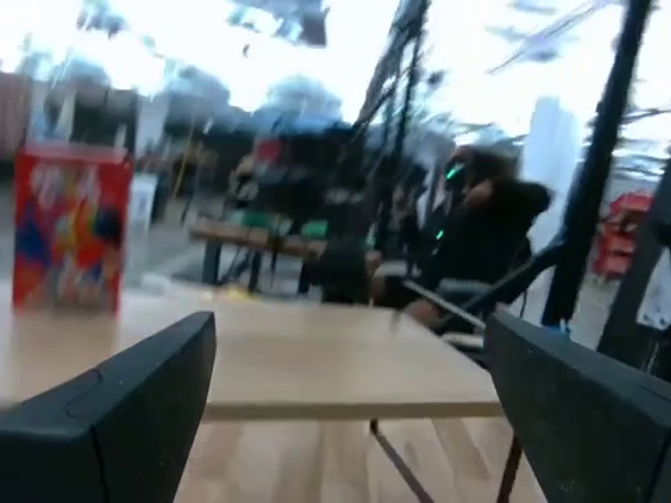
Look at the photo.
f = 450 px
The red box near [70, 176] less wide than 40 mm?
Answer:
nope
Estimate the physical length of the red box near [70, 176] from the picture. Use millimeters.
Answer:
around 118 mm
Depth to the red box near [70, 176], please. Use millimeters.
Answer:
around 313 mm
